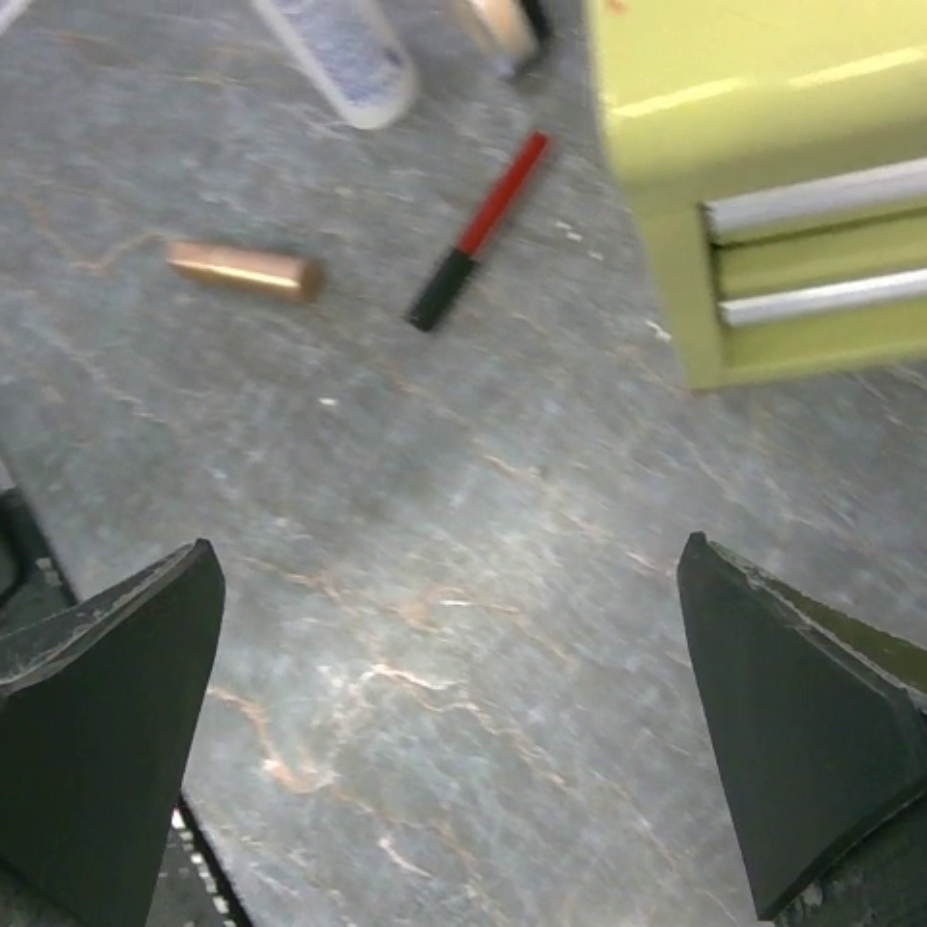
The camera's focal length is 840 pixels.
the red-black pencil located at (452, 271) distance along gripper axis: 21.5 centimeters
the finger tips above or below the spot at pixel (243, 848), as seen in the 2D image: above
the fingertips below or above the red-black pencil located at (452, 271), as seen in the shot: below
